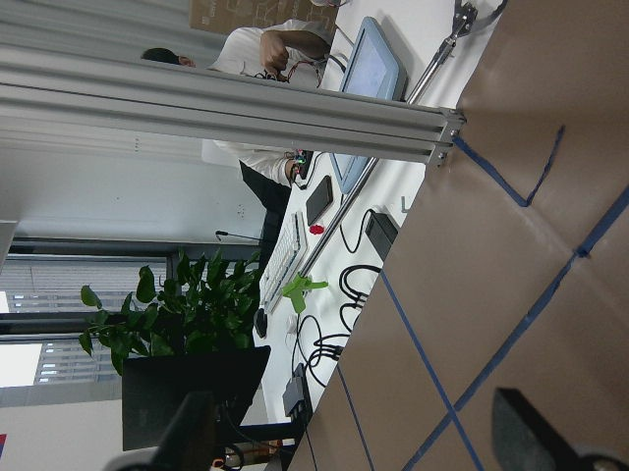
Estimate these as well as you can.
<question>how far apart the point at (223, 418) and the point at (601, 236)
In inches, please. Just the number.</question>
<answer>40.1</answer>
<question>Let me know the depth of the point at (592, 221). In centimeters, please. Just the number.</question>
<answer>37.4</answer>
